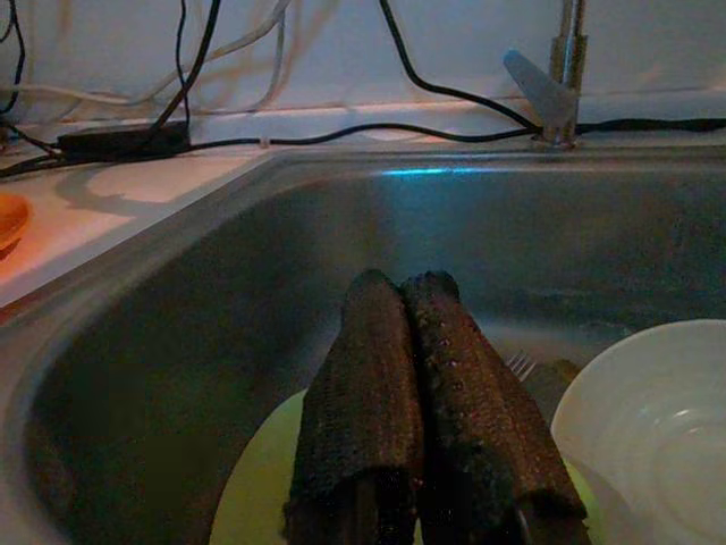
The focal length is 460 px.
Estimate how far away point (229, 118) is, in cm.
53.4
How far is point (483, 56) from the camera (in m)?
0.44
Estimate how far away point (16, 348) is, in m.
0.18
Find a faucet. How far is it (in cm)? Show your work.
Position in the image: (553, 93)
Endpoints: (505, 66), (582, 74)
Apparent size = √((582 − 505)² + (74 − 66)²) = 77 px
True size ≈ 6.3 cm
Distance from the camera = focal length × true size ÷ apparent size = 460 × 6.3 ÷ 77 = 37.6 cm
